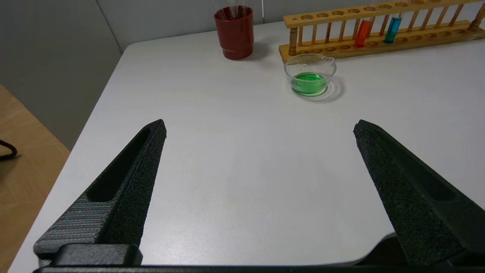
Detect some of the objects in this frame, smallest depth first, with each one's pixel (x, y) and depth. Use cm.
- clear glass bowl: [309, 75]; 46.4 cm
- blue test tube: [394, 25]; 47.4 cm
- red test tube: [364, 29]; 47.7 cm
- dark red cup: [236, 36]; 50.4 cm
- wooden test tube rack: [332, 33]; 56.6 cm

